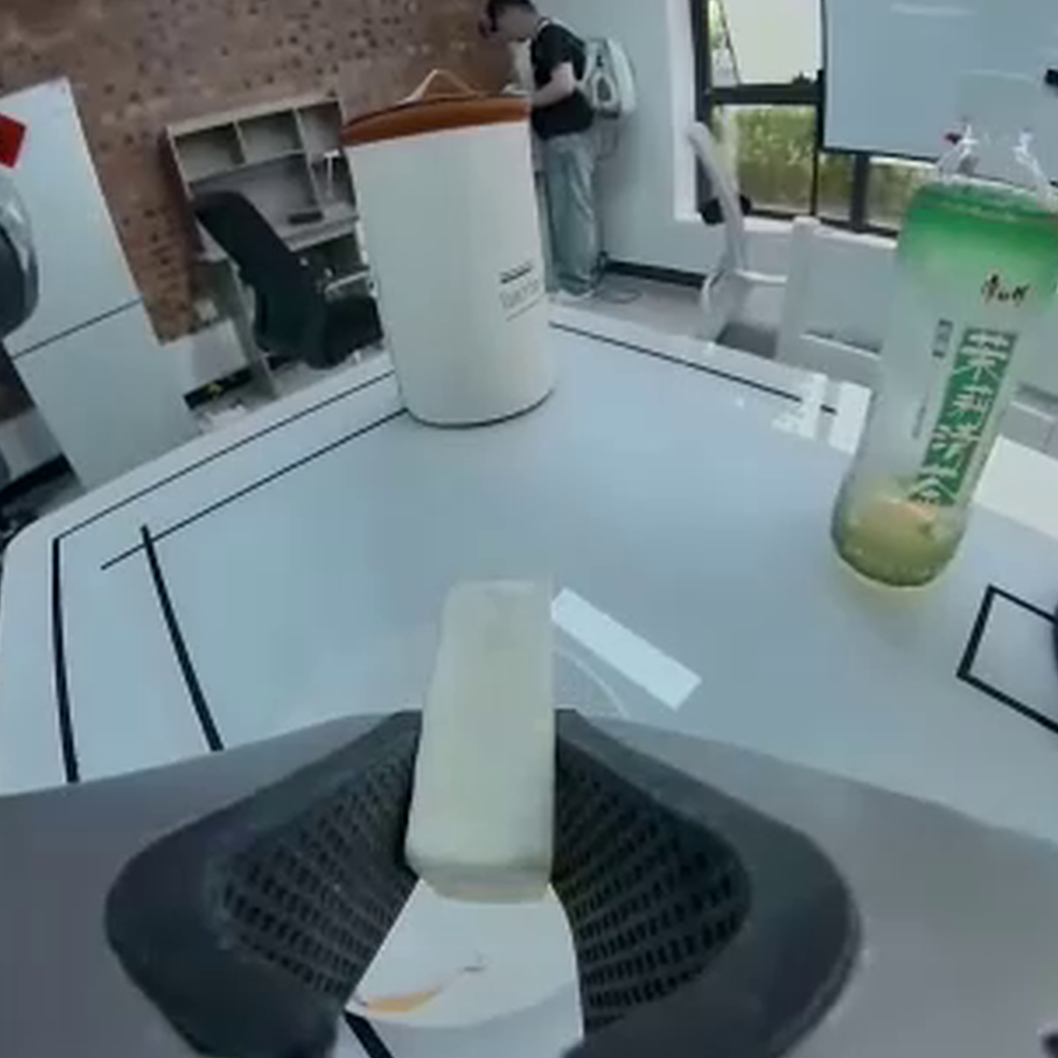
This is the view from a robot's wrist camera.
Input: Quick one: is the white canister at (445, 172) under 0.082 meters wide? Return a boolean.
Output: False
Input: What's the distance from my viewpoint to the white canister at (445, 172)? A rough figure will do. Answer in a sentence.
Output: That's 0.30 meters.
